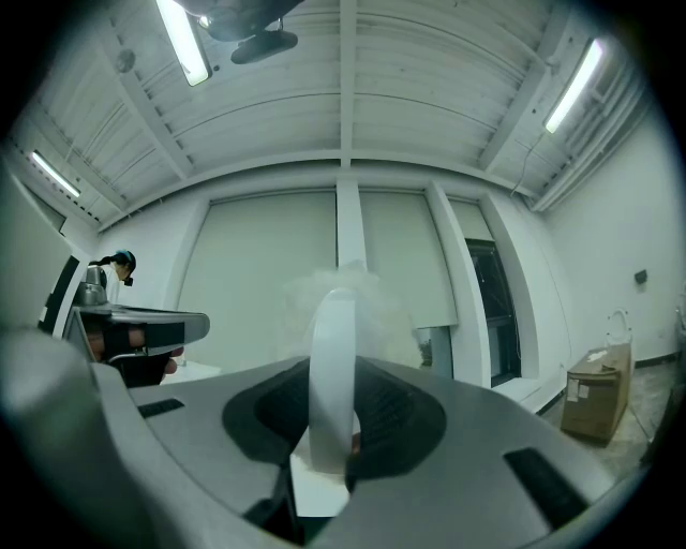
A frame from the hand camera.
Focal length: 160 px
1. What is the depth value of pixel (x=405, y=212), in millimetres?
1608 mm.
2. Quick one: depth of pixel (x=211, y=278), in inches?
50.0 in.
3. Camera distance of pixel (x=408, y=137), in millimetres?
1319 mm.
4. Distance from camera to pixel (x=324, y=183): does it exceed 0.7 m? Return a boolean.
True
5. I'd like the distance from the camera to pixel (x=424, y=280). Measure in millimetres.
1348 mm.
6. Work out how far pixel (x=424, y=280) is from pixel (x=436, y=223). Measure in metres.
0.713 m.
